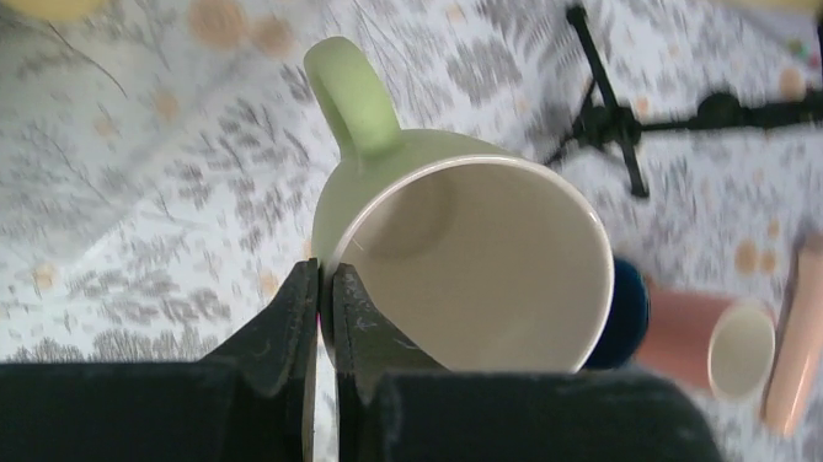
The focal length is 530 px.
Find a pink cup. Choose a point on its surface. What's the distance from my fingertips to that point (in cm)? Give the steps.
Where the fingertips would meet: pixel (325, 274), depth ≈ 14.9 cm
Pink cup: pixel (709, 343), depth ≈ 40.1 cm
Forward = object depth − fingertip depth = 40.1 − 14.9 = 25.2 cm
Right of the fingertips ≈ 29.0 cm
Down from the fingertips ≈ 8.6 cm
Distance = √(forward² + right² + down²) = √(25.2² + 29.0² + 8.6²) = 39.4 cm
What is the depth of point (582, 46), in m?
0.45
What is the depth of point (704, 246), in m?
0.56
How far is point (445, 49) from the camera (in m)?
0.42
